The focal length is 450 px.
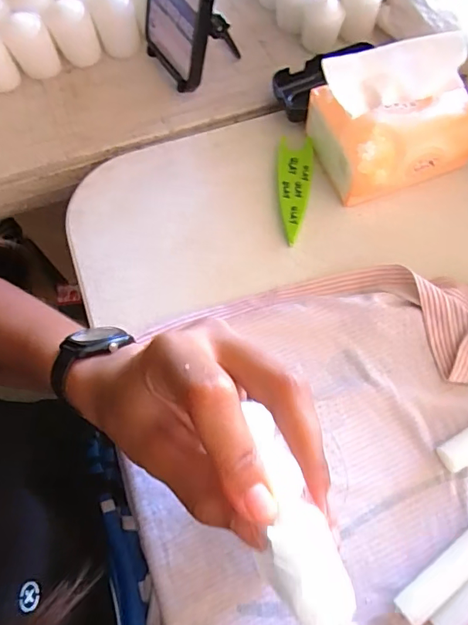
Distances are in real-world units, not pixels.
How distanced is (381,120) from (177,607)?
0.37 m

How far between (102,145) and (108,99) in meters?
0.05

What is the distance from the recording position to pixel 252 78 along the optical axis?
17.84 inches

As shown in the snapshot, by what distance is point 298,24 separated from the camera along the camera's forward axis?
445mm

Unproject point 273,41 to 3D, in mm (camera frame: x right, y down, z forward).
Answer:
(43, -277, 469)

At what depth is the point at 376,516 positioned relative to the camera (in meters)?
0.29

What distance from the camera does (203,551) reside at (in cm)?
29.5

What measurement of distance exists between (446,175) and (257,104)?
19.0 centimetres

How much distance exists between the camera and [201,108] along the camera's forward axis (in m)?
0.44

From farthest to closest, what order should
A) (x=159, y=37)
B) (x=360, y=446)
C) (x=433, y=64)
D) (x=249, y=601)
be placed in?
(x=159, y=37)
(x=433, y=64)
(x=360, y=446)
(x=249, y=601)

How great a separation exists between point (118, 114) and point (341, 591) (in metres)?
0.43

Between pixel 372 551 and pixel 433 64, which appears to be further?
pixel 433 64

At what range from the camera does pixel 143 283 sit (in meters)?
0.38

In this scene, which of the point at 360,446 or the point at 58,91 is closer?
the point at 360,446

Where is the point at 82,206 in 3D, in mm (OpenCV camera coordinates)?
(-125, -88, 402)

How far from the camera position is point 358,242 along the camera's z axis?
14.59 inches

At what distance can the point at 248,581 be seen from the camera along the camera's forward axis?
284 mm

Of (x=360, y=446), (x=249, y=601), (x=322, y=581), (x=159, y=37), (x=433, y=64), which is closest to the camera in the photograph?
(x=322, y=581)

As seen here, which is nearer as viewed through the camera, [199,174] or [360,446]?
[360,446]

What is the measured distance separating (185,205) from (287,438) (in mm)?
289

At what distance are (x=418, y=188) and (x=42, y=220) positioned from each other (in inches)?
20.97

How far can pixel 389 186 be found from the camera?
1.214 ft

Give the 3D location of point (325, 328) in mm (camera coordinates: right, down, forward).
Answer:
(72, 13, 341)
